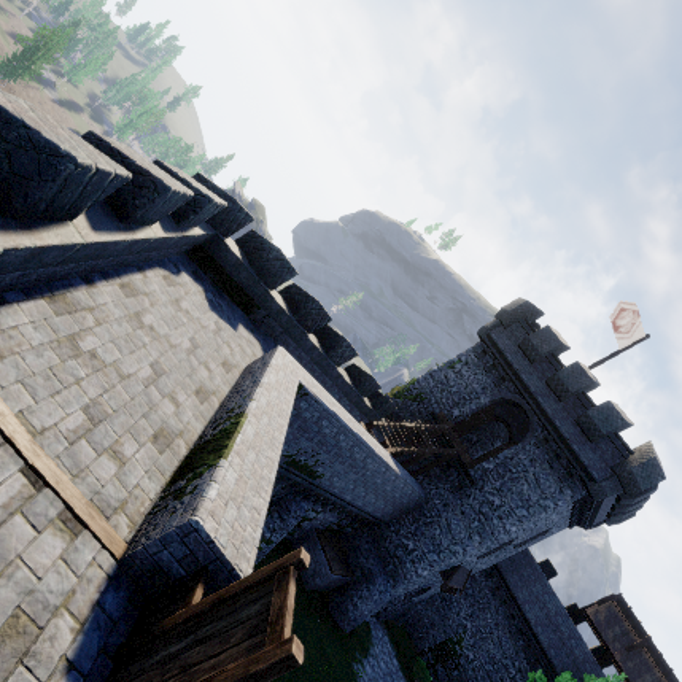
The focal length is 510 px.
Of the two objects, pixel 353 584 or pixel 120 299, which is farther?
pixel 353 584

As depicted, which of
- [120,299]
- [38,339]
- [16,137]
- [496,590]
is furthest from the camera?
[496,590]

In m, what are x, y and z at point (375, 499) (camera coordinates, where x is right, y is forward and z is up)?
(1.59, 22.99, -7.39)

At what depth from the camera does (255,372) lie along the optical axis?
445 inches

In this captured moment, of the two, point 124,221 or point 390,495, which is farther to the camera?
point 390,495

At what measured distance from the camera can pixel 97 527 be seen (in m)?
4.97

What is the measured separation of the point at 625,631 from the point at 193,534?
38975mm

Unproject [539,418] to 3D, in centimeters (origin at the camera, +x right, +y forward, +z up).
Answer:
(1022, 2634, -411)

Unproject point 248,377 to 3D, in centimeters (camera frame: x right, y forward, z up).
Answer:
(-205, 1118, -84)

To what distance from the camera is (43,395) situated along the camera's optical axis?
5.44 m

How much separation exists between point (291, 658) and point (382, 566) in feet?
81.4

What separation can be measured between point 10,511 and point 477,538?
24429 millimetres

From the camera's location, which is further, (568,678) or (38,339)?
(568,678)

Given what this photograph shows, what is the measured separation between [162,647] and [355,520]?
22445mm

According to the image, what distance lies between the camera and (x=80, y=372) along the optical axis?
630 centimetres

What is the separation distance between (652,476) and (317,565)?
52.6 feet

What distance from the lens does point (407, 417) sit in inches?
1152

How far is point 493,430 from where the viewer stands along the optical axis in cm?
3519

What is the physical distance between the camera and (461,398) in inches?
1129

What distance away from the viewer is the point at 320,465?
691 inches

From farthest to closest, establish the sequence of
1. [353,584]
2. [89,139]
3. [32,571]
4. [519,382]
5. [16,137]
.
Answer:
[519,382]
[353,584]
[89,139]
[16,137]
[32,571]

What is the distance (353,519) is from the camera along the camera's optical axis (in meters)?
25.4

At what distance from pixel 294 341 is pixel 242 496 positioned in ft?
40.7
